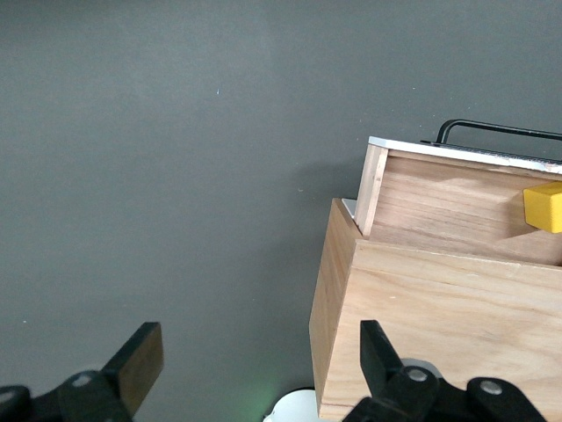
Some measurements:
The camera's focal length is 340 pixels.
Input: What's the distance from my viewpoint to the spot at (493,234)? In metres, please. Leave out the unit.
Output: 0.464
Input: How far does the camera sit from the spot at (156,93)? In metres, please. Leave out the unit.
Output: 0.534
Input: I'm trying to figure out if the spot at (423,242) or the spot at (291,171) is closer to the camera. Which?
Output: spot at (423,242)
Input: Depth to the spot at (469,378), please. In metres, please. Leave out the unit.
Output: 0.433
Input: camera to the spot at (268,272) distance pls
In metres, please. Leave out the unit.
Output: 0.620
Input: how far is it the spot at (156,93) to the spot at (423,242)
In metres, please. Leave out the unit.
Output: 0.459
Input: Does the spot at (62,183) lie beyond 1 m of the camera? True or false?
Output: False.
